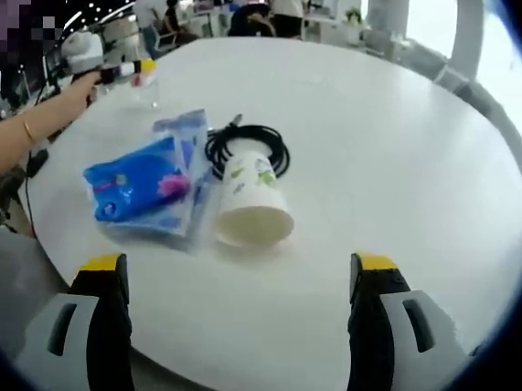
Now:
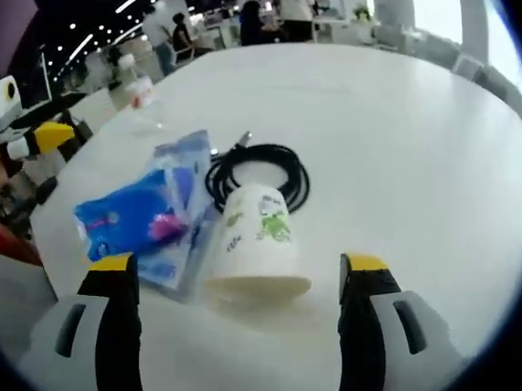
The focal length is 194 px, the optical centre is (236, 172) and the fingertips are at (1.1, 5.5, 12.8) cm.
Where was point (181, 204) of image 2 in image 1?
[185, 167]
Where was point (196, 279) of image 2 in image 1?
[199, 227]
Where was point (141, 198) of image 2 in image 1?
[148, 162]
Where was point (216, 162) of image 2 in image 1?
[211, 137]
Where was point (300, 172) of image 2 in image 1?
[282, 149]
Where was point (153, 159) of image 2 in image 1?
[152, 133]
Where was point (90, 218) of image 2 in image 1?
[99, 180]
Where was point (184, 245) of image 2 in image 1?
[187, 201]
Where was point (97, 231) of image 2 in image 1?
[104, 192]
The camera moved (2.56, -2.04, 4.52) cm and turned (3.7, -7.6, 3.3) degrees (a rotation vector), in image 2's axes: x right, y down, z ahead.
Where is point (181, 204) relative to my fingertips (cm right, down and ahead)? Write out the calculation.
In image 1: (185, 167)
Lens distortion: small
With the camera's turn undone = (185, 167) rotated by (-3.7, 7.6, -3.3) degrees = (212, 182)
Shift in x = 212 - 181 = 31 px
Pixels from centre = 212 - 236 = -24 px
Depth = (focal length * move right - pixels from centre * move ahead) / shift = (194 * 2.56 - (-24) * 4.52) / 31 = (496.64 - (-108.48)) / 31 = 605.12 / 31 = 19.5 cm
Right of the camera: about -5.8 cm
Down from the camera: about 3.4 cm
Offset = (right, down, depth) - fingertips = (-5.8, 3.4, 19.5) - (1.1, 5.5, 12.8) = (-6.9, -2.1, 6.7) cm
Is that point where the fingertips would close? no
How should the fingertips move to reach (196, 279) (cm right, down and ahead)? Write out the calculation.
In image 1: (199, 227)
Lens distortion: too large to triangulate
Depth by eye: about 15.5 cm
Right of the camera: about -3.7 cm
Down from the camera: about 9.8 cm
Offset = (right, down, depth) - fingertips = (-3.7, 9.8, 15.5) - (1.1, 5.5, 12.8) = (-4.8, 4.3, 2.7) cm
Is that point where the fingertips would close? no
